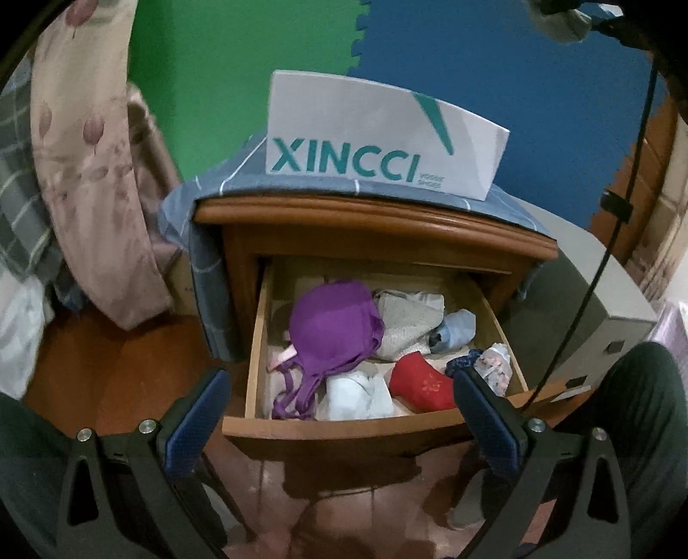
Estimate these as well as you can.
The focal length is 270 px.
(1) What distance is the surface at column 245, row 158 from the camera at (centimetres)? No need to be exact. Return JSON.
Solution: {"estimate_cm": 28}
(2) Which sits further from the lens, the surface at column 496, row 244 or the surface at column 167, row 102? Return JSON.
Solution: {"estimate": "surface at column 167, row 102"}
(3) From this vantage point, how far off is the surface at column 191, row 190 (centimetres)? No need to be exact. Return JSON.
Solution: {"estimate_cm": 48}
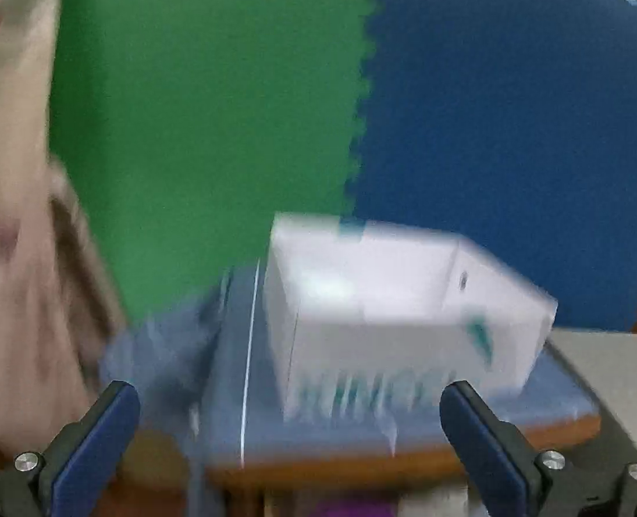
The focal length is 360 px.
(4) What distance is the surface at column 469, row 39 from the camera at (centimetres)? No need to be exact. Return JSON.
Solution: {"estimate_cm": 50}
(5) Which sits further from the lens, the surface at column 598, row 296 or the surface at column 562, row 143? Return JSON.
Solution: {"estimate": "surface at column 598, row 296"}
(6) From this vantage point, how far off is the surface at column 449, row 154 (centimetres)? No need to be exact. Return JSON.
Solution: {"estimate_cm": 59}
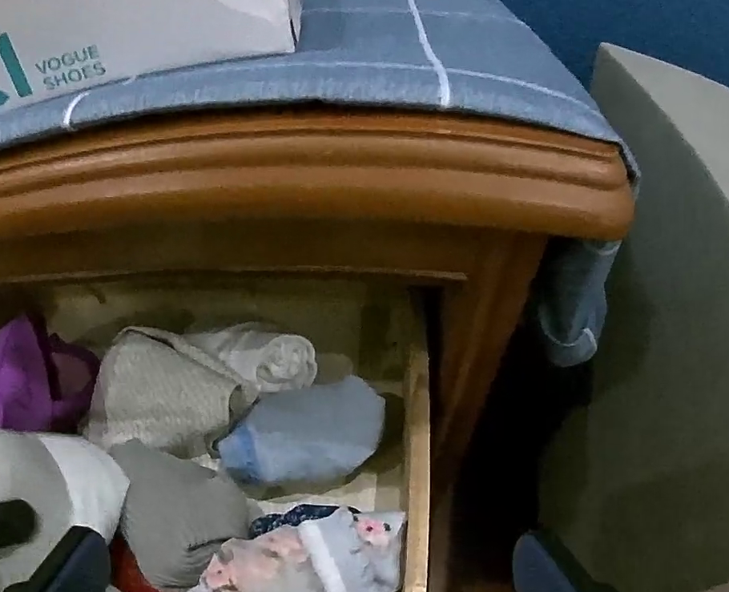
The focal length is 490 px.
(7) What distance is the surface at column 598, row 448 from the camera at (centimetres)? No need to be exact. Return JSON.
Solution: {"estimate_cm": 33}
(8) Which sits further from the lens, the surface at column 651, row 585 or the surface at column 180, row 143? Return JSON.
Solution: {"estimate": "surface at column 651, row 585"}
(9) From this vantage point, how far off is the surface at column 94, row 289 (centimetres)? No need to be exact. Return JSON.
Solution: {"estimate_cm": 40}
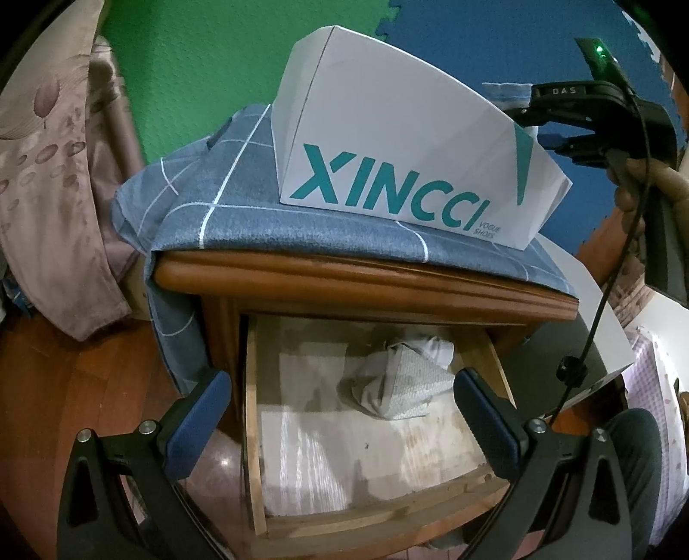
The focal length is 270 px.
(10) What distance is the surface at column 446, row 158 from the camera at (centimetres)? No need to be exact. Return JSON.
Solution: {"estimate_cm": 15}
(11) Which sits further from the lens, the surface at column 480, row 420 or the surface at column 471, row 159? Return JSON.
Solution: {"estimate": "surface at column 471, row 159"}
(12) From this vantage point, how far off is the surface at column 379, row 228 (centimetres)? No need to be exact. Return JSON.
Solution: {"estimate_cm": 15}
